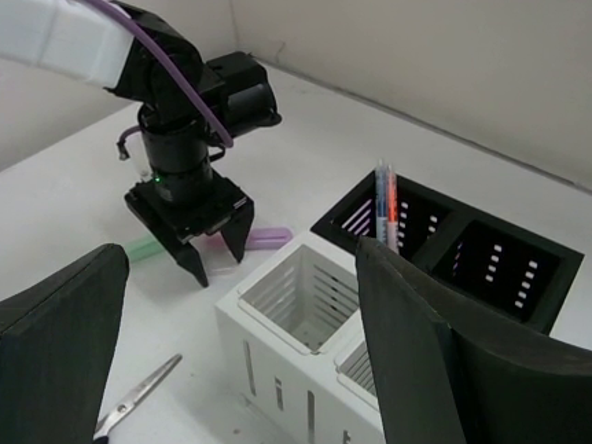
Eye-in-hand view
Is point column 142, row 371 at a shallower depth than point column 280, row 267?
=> no
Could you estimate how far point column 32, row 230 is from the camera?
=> 66.1 cm
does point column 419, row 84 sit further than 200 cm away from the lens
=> no
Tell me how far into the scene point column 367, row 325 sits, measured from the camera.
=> 14.0 cm
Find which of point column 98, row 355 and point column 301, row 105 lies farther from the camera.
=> point column 301, row 105
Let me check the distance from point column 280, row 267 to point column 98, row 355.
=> 32.1 cm
